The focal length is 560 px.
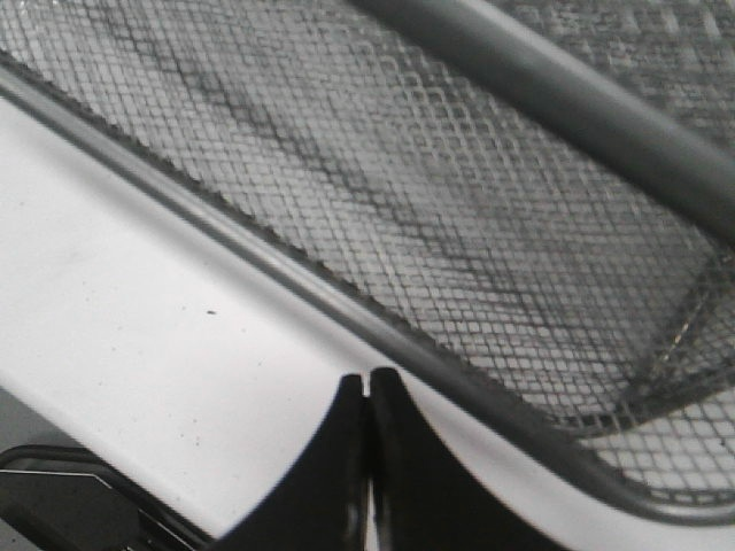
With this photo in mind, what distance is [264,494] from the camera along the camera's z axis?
0.192m

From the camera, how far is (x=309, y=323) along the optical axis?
20.1cm

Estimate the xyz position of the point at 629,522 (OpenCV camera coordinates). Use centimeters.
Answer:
(9.2, 9.0, 19.6)

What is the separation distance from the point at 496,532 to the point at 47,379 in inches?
7.12

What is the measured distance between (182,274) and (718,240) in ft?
0.530

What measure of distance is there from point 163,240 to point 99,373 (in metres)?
0.050

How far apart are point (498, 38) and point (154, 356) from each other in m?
0.151

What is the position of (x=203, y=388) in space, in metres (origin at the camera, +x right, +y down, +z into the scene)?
(-0.055, 0.044, 0.195)

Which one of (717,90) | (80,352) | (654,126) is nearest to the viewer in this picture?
(654,126)

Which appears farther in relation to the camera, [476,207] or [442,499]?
[476,207]

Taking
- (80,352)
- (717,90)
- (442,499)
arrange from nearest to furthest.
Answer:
(442,499), (717,90), (80,352)

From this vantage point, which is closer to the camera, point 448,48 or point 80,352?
point 448,48

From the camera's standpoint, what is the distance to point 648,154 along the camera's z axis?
0.380ft

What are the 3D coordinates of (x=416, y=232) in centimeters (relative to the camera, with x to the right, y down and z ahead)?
(1.9, -1.1, 20.9)

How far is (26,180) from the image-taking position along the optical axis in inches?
8.22

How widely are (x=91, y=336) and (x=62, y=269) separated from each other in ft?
0.087

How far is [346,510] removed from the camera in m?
0.068

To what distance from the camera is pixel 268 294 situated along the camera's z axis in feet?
0.661

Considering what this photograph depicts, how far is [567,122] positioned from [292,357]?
12.3 centimetres

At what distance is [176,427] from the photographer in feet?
0.633

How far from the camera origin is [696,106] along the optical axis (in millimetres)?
172

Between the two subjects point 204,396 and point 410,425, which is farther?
point 204,396

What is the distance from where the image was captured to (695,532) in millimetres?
197
